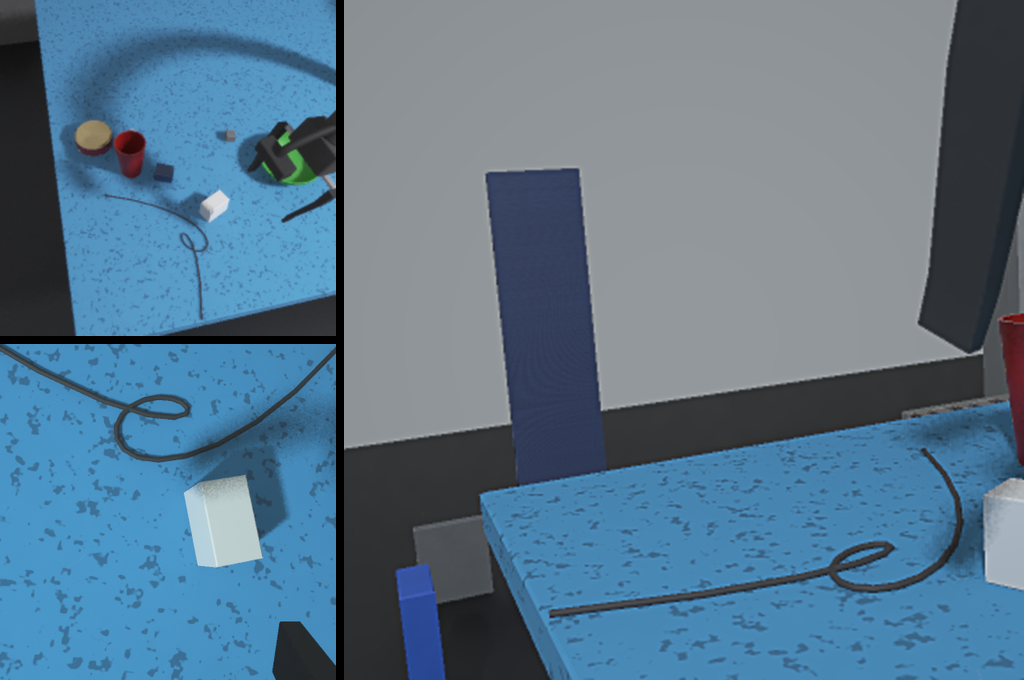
Does the spot at pixel (167, 579) fall at a range of less than 5 inches from the camera? Write 1 for yes and 0 for no.
0
Please report the distance between the lens and the spot at pixel (190, 401). (Unit: inches)
approx. 11.3 inches
Distance between the spot at pixel (35, 651) and the block at pixel (223, 522) please
(Unit: inches)
approx. 5.7 inches
Quick one: depth of the block at pixel (223, 522) in inches?
approx. 9.3 inches
camera to the spot at pixel (242, 492) distance pls
(Unit: inches)
approx. 9.5 inches
How far is the spot at pixel (35, 651) from where the picture was taken in inches?
approx. 9.8 inches
